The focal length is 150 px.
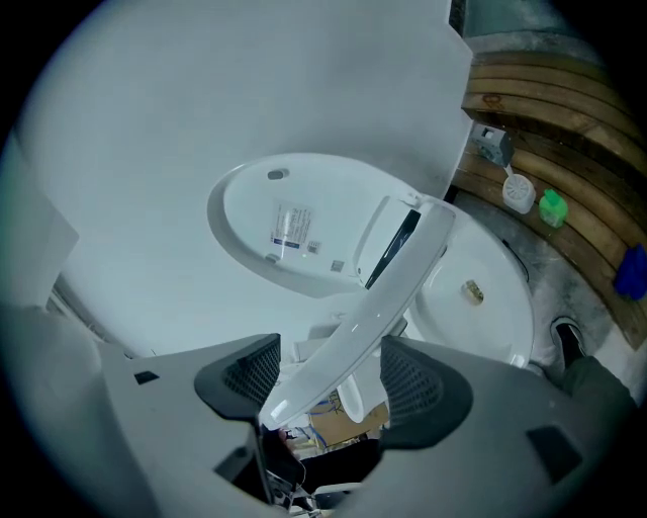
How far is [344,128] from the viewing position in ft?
1.186

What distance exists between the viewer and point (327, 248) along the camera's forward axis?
0.482m

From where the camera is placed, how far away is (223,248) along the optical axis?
41.8 cm

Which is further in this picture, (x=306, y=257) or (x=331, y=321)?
(x=331, y=321)

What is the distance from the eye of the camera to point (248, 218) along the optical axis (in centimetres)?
40.4

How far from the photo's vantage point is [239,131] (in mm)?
296

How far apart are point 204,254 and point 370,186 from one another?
1.954ft

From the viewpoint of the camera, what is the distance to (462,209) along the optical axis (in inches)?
23.75

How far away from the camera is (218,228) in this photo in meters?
0.396

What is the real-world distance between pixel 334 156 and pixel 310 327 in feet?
3.315

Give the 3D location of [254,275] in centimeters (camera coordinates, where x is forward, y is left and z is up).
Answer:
(59.2, 29.7, -6.4)

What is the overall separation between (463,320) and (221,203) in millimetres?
906

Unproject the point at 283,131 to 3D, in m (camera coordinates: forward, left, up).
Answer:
(0.329, 0.115, 0.343)

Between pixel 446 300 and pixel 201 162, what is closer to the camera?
pixel 201 162

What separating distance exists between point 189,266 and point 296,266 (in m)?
0.443

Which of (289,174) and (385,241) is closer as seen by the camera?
(289,174)

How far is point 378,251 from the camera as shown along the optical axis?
45.4 centimetres
